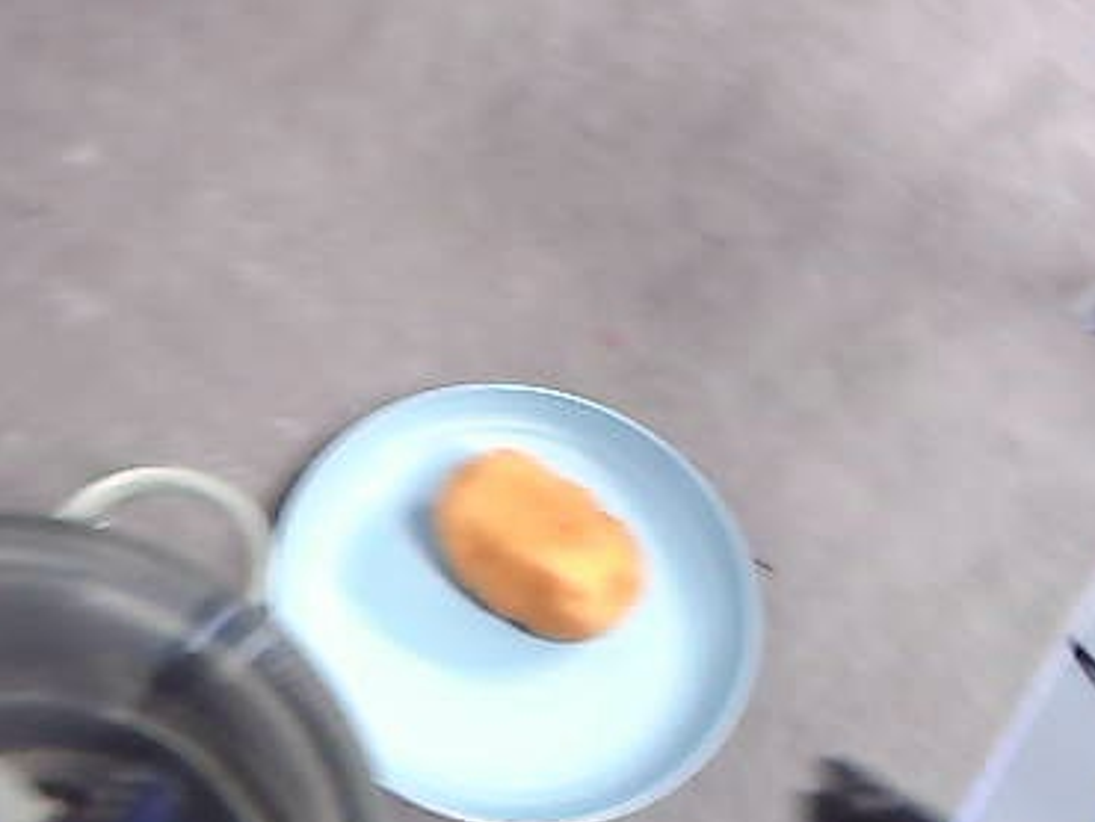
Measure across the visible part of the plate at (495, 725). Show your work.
Physical span ≈ 20.5 cm
Edges: (401, 399), (649, 802)
Span in the image = √((649 - 401)² + (802 - 399)²) = 473 px
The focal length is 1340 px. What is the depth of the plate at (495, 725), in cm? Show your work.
Depth = focal length · physical span / span in the image = 1340 · 20.5 / 473 = 58.1 cm
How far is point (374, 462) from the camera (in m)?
0.588
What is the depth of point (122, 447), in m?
0.582
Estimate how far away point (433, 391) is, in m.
0.599
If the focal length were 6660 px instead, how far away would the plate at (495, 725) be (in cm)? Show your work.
Depth = focal length · physical span / span in the image = 6660 · 20.5 / 473 = 288.6 cm
